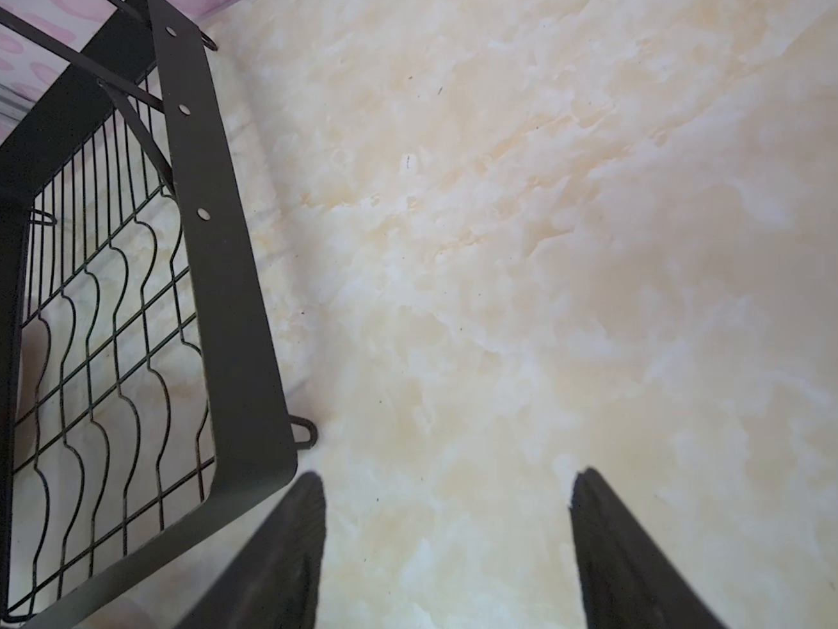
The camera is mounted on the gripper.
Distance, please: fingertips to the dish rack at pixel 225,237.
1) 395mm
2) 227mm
2)
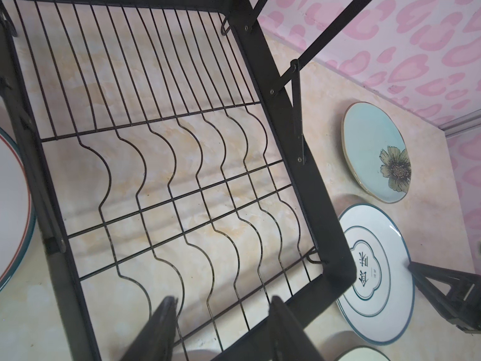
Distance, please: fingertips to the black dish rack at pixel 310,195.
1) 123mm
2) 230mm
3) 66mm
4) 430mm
2)
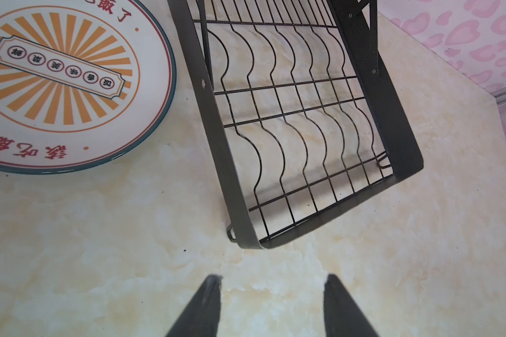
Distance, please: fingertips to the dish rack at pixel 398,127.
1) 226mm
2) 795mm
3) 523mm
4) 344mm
4)
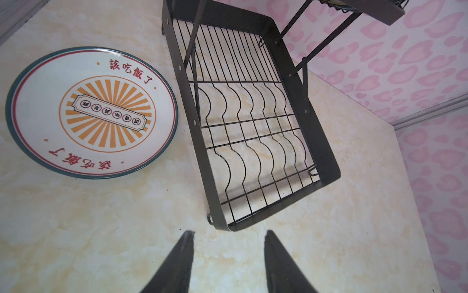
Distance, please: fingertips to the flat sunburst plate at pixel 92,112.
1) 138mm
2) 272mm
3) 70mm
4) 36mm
2)
